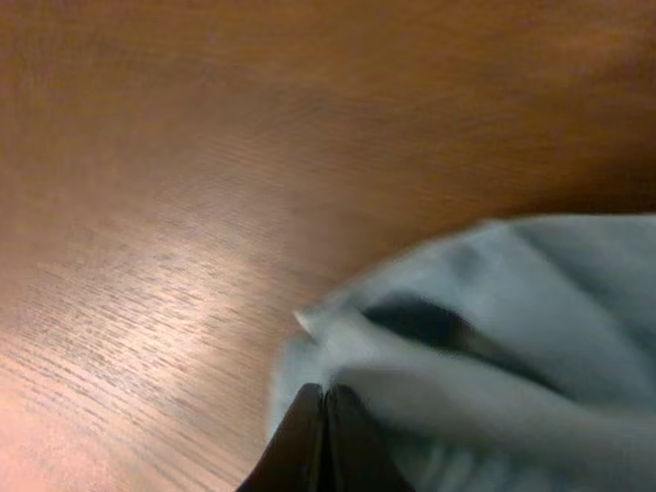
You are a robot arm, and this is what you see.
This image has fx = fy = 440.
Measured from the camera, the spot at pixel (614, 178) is 3 inches away.
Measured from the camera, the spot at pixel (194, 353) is 6 inches away.
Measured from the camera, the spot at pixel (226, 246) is 5 inches away.
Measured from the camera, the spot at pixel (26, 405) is 9 inches away.
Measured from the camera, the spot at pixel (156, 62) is 5 inches away.
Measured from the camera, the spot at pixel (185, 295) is 6 inches away.
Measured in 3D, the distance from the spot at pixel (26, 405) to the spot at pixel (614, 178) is 10 inches.
